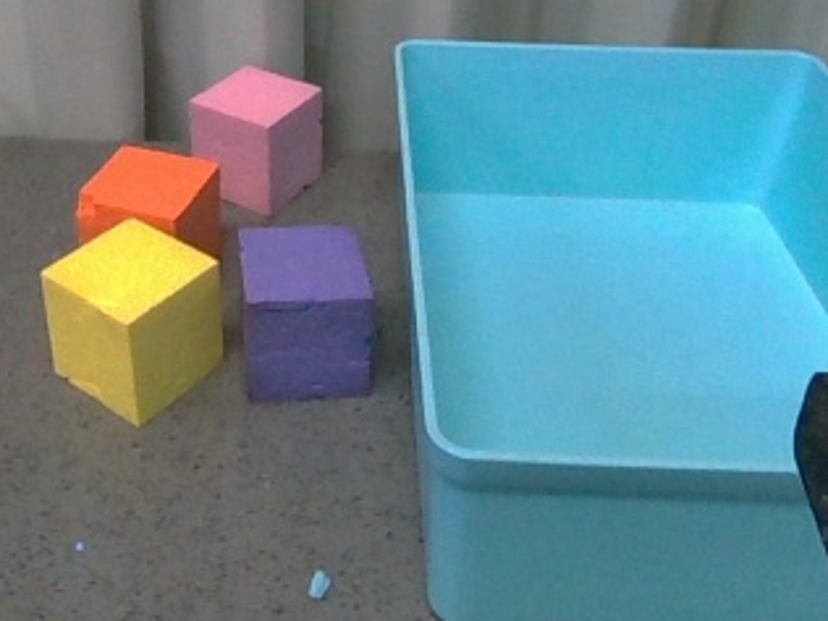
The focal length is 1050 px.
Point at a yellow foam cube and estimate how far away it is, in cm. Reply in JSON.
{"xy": [134, 310], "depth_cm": 44.9}
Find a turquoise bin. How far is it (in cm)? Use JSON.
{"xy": [658, 234], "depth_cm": 60.9}
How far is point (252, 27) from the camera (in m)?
0.67
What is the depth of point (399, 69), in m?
0.58
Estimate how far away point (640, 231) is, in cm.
61.2
